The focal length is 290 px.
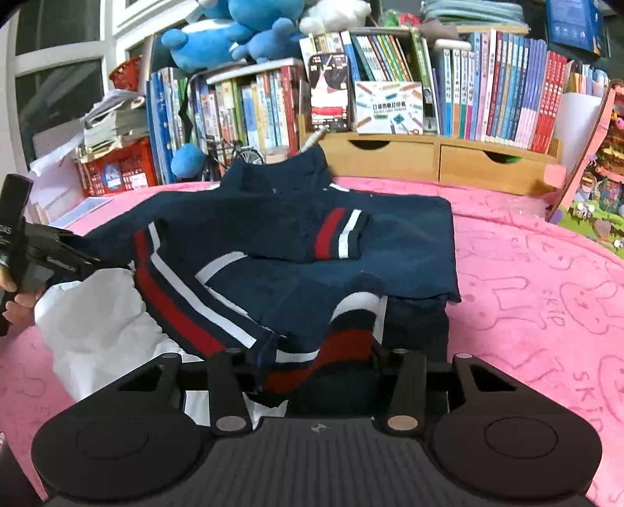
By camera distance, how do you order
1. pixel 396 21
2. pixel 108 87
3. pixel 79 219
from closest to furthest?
pixel 396 21
pixel 79 219
pixel 108 87

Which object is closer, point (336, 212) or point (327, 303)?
point (327, 303)

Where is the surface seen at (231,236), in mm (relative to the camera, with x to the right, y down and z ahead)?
(-88, -32, 288)

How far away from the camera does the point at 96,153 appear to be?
50.5 cm

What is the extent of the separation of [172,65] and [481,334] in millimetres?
757

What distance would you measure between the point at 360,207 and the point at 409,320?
17.9cm

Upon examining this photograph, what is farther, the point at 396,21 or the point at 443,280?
the point at 396,21

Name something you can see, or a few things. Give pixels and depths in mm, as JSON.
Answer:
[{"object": "pink blanket", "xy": [546, 273], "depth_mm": 234}, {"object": "book spines", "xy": [509, 98], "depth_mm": 376}]

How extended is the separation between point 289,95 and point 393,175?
23.6 centimetres

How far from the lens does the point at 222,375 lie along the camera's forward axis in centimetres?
7.6

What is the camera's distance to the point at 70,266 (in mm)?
205

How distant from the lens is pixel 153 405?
0.056 metres

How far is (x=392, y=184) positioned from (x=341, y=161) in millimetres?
103

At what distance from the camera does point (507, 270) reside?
24.6 cm

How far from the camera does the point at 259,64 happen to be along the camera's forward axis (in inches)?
17.77

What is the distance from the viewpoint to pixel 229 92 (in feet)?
1.658

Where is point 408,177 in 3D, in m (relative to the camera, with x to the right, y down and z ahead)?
(0.156, -0.158, 0.476)

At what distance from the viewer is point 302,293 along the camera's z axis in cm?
21.4
